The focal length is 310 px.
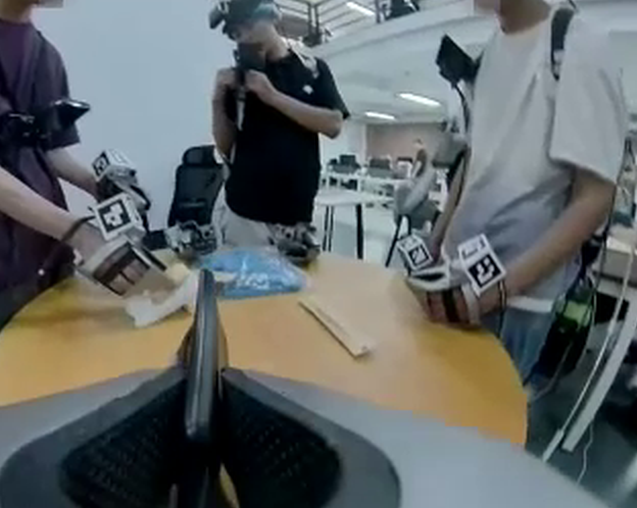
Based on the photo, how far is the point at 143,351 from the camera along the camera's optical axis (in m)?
0.432

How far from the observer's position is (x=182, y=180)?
2.046 metres

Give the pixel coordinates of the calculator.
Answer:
[199,368]

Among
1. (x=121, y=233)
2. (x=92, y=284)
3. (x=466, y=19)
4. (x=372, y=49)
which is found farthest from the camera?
(x=372, y=49)

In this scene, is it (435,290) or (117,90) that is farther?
(117,90)

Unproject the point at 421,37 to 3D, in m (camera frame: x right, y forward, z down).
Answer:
(1.279, 3.024, -2.286)

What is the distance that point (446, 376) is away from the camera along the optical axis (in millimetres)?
496

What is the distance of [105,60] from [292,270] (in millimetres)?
1802

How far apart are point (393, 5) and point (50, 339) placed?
14.952 feet

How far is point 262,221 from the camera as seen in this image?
1036 millimetres

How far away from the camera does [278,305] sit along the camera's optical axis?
654 mm

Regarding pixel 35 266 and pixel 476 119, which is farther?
pixel 476 119

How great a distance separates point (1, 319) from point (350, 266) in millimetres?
886

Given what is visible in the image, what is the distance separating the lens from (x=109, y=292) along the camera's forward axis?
57.4 cm

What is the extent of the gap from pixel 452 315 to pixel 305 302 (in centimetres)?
29.5

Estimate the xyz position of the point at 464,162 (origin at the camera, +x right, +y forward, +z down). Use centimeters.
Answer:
(39.9, 82.0, -23.1)

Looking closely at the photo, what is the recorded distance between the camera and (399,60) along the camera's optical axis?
3.390m

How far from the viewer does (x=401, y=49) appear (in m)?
3.207
